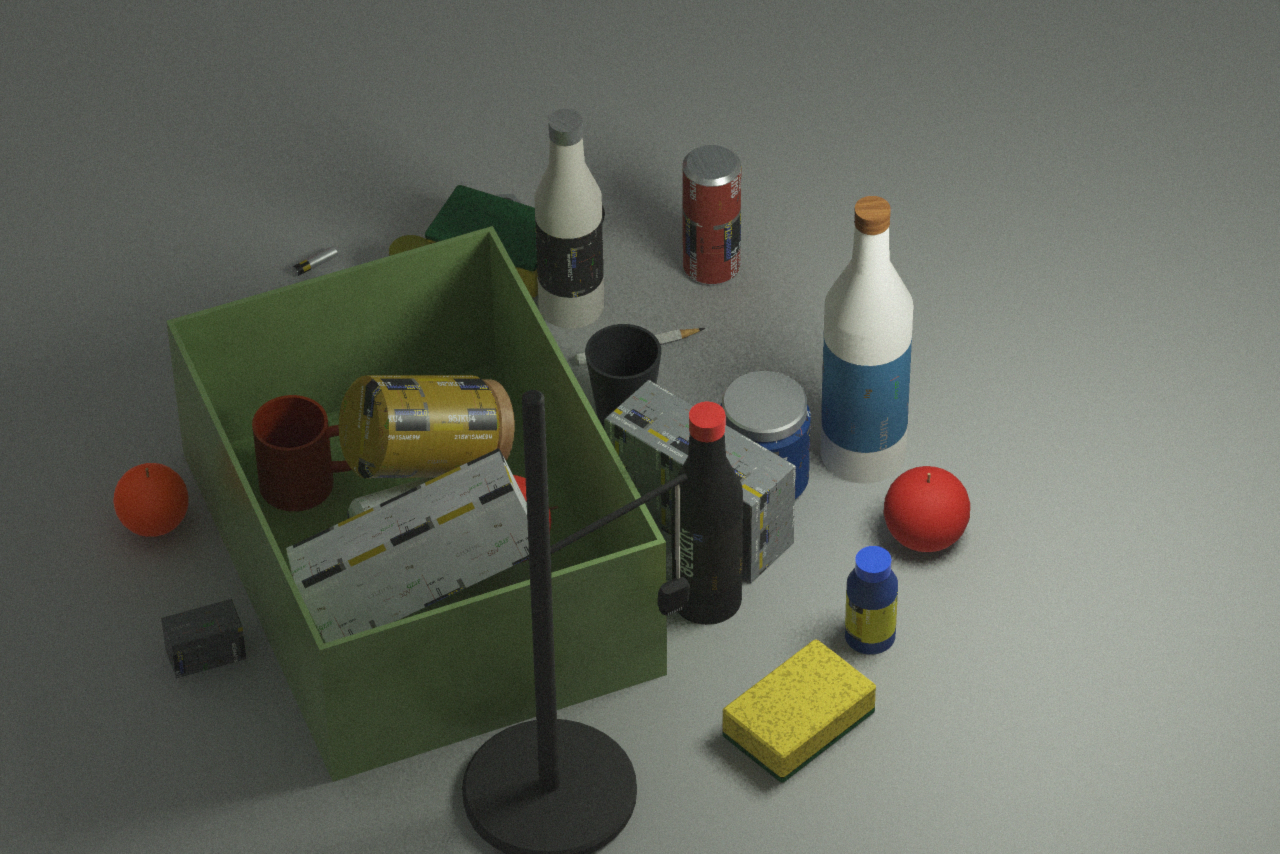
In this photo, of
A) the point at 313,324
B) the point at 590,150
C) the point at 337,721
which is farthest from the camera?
the point at 590,150

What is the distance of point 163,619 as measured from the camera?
371.8cm

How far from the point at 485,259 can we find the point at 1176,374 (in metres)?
0.633

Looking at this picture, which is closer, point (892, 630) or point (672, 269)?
point (892, 630)

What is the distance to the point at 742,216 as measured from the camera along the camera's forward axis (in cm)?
410.4

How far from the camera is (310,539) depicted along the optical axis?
3.653 metres

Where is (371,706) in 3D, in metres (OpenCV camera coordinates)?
(-0.220, 0.229, 3.603)

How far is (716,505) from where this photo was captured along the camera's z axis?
12.006ft

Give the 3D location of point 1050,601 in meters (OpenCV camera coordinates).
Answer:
(0.352, 0.150, 3.778)

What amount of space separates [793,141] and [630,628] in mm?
689

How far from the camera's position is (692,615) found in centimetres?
376.0

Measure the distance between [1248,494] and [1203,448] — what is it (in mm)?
65

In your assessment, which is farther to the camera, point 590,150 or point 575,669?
point 590,150

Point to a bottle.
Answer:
(709, 521)

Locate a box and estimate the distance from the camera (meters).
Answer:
(203, 638), 3.706 meters

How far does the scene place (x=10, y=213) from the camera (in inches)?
162.11

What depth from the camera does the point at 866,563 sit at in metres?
3.680

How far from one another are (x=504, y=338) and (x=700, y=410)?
0.346 m

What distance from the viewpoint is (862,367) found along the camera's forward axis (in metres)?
3.766
